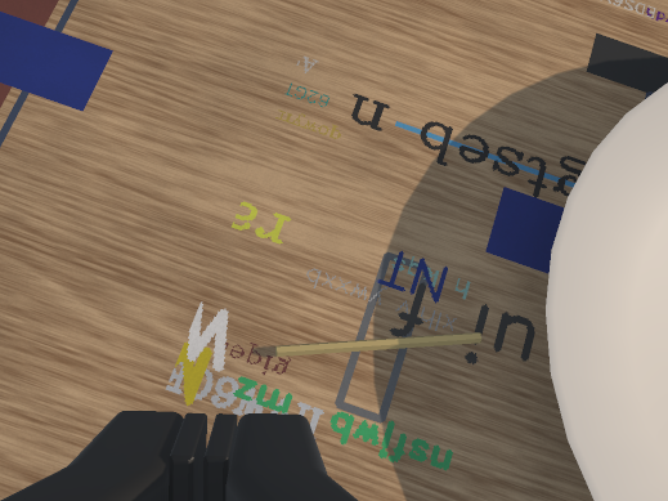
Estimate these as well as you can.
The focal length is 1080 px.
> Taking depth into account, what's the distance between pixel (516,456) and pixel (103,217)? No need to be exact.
Going straight from pixel (516,456) to pixel (103,217) covers 163 mm.
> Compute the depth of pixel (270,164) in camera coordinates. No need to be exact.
In camera coordinates, pixel (270,164) has a depth of 391 mm.
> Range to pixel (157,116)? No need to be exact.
From the lens, pixel (157,116) is about 393 mm away.
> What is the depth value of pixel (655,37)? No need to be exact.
Relative to the camera, pixel (655,37) sits at a depth of 438 mm.
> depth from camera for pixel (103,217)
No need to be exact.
In camera coordinates, pixel (103,217) has a depth of 374 mm.
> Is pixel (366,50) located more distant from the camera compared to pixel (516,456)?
Yes
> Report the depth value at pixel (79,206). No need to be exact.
The camera's distance to pixel (79,206) comes out to 374 mm.
